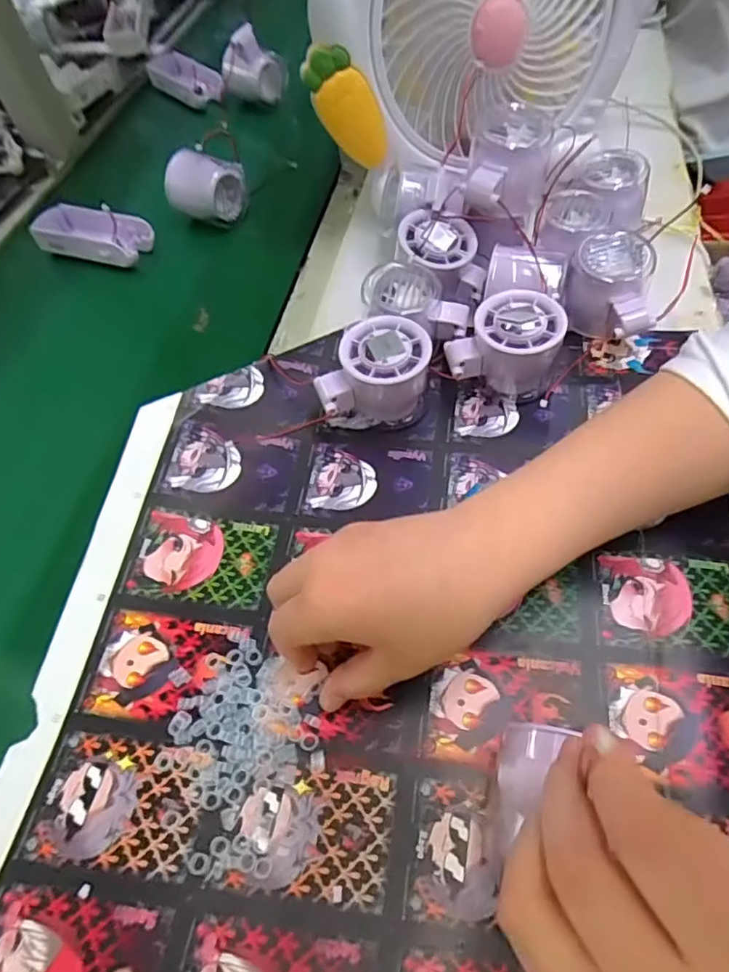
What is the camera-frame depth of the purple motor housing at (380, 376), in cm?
39.4
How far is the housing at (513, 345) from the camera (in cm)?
40.3
